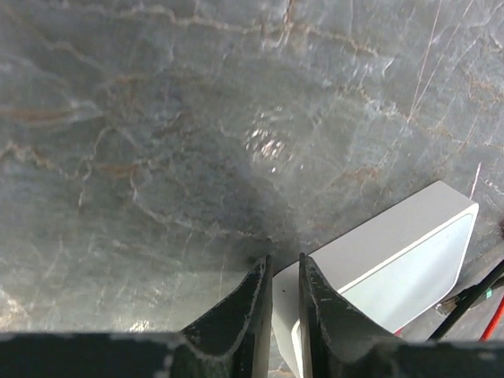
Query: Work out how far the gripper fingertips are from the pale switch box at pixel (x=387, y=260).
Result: About 4.4 centimeters.
